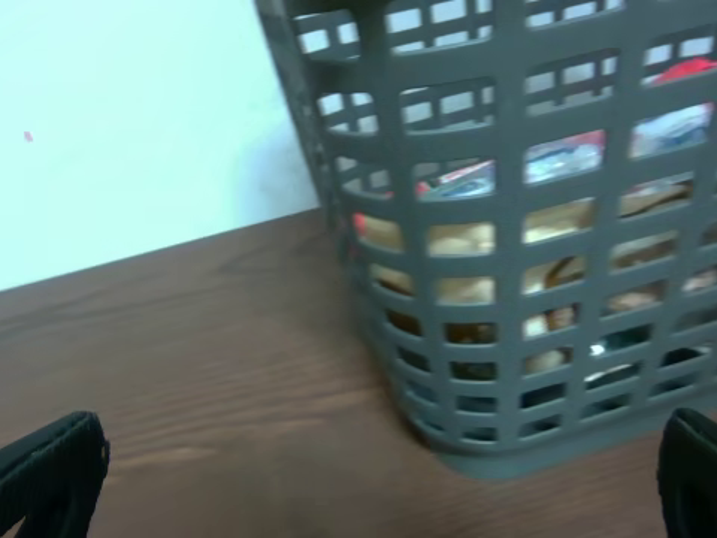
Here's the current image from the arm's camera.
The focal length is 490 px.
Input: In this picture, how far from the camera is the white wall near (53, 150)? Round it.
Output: 0.52 meters
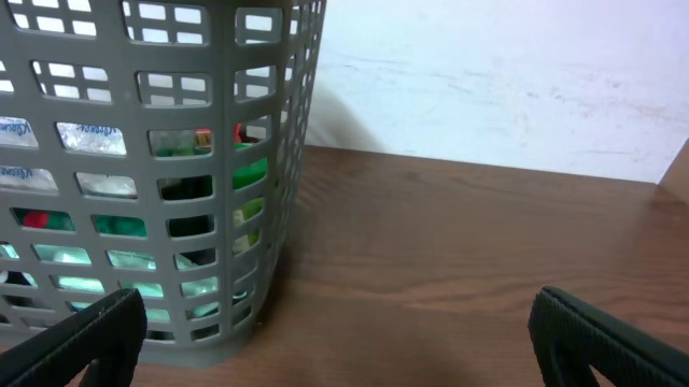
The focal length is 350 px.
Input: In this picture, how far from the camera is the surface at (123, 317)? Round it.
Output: 0.08 meters
